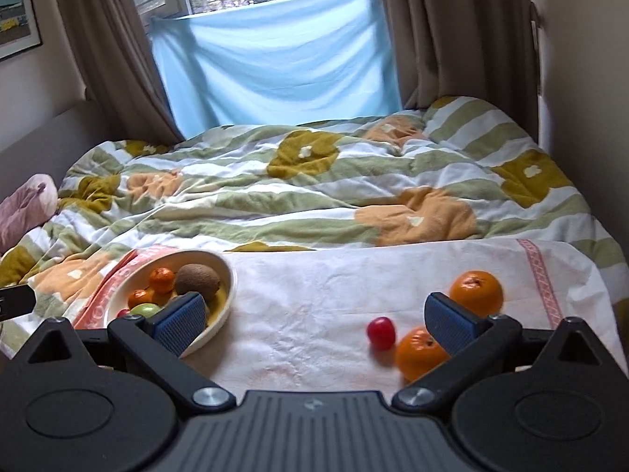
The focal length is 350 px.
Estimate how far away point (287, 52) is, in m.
1.497
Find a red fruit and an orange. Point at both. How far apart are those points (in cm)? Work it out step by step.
Red fruit: at (381, 331), depth ~ 33.3 cm
Orange: at (477, 291), depth ~ 31.3 cm
Gap across the image ~ 10.3 cm
Depth gap = 33.3 - 31.3 = 2.0 cm
Distance = sqrt(gap across the image**2 + depth gap**2) = sqrt(10.3**2 + 2.0**2) = 10.5 cm
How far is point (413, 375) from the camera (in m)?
0.282
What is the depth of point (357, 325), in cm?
37.0
